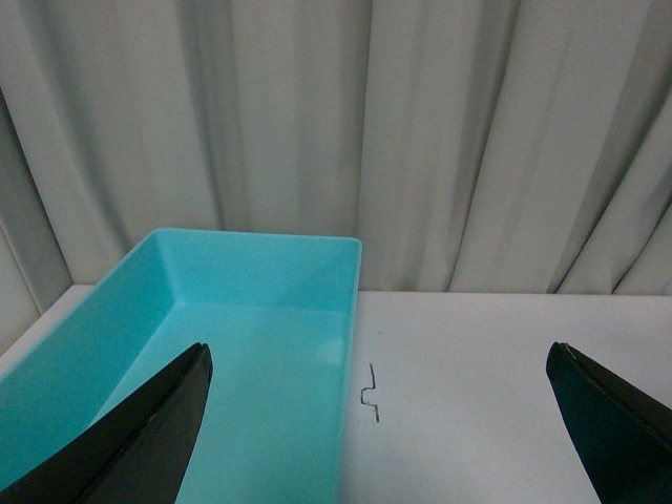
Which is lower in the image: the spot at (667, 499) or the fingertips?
The spot at (667, 499)
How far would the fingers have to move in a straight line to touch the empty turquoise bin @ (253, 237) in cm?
38.1 cm
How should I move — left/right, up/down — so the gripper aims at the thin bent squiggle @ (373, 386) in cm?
Right: 2.9 cm and down: 24.8 cm
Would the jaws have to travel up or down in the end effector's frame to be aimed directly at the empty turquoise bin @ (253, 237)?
Down
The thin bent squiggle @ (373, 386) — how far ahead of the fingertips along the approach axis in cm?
21.8 cm
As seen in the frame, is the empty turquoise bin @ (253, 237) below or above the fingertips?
Above
